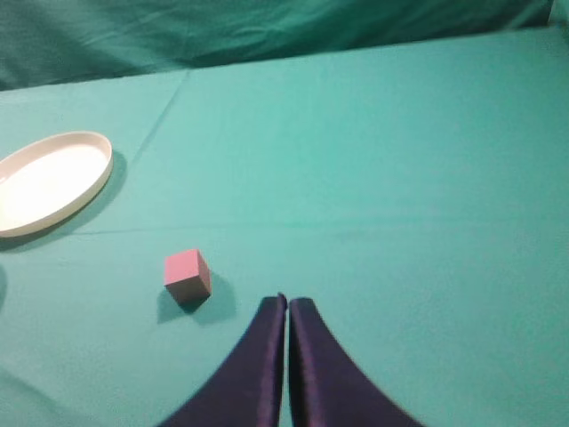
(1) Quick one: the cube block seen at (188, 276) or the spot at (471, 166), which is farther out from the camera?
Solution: The spot at (471, 166)
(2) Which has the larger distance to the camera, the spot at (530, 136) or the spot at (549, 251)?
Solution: The spot at (530, 136)
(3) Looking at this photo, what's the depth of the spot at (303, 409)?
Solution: 0.075 m
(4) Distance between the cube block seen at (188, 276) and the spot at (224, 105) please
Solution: 0.326 m
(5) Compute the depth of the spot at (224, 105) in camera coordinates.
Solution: 0.617 m
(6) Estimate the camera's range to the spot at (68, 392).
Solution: 0.339 m
